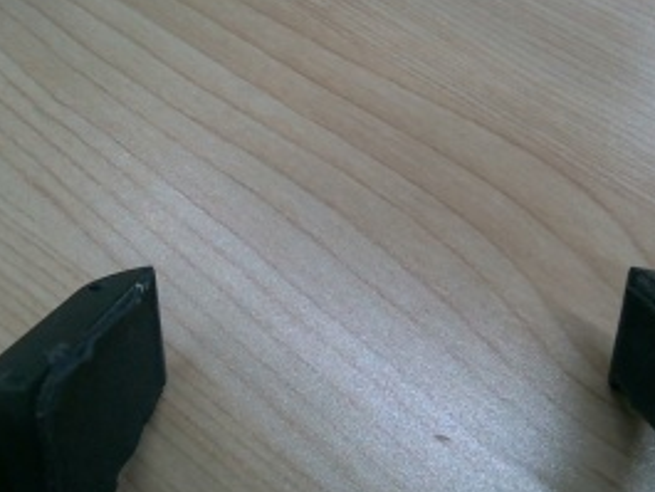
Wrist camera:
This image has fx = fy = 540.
viewer distance to the spot at (339, 414) (centimetres):
9.8
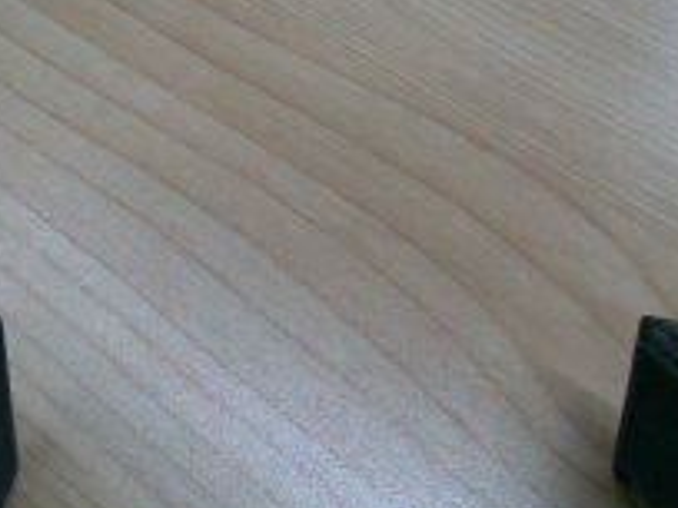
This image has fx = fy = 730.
viewer distance to the spot at (11, 270) (centimetres):
11.2
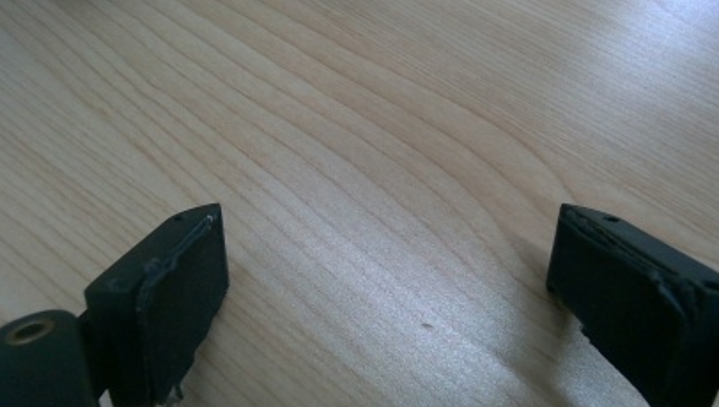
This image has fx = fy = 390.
viewer distance to the spot at (365, 207) (centimetres):
11.2
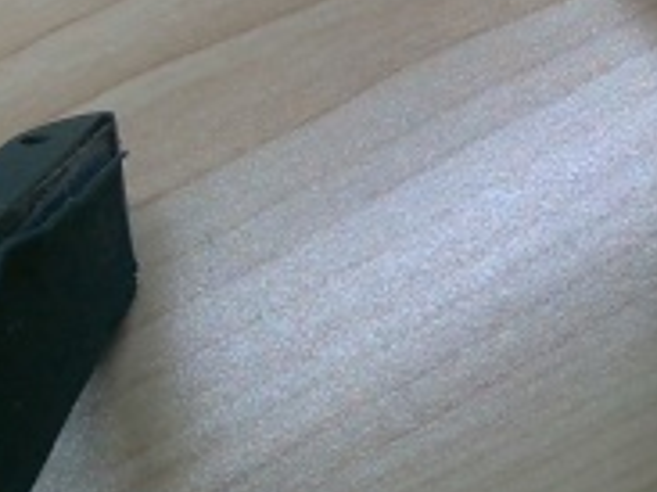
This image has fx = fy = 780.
viewer distance to the spot at (105, 102) (centimetres):
11.5
